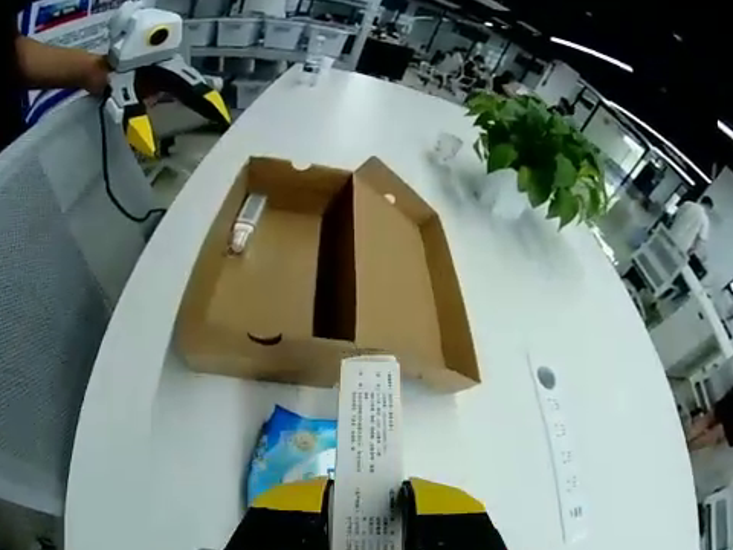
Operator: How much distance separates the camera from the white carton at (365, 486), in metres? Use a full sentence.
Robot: The distance from the camera to the white carton at (365, 486) is 0.103 m.
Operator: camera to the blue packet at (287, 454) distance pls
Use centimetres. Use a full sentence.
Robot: In this image, the depth of the blue packet at (287, 454) is roughly 23.1 cm.
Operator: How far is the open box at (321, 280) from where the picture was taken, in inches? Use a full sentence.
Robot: The camera is separated from the open box at (321, 280) by 16.3 in.
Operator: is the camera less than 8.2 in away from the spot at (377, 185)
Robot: no
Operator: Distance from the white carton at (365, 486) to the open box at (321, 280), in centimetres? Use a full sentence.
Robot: distance from the open box at (321, 280) to the white carton at (365, 486) is roughly 32.5 cm
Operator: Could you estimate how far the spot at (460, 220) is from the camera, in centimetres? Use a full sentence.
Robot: The spot at (460, 220) has a depth from the camera of 64.4 cm.
